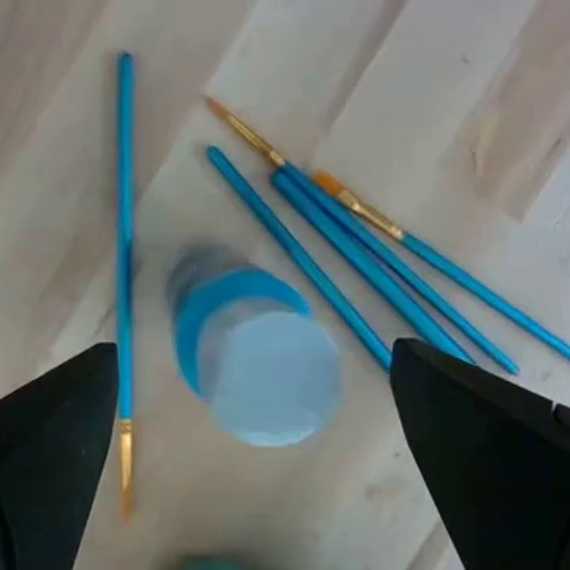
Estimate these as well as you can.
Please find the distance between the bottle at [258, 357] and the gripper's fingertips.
Approx. 0.017 m
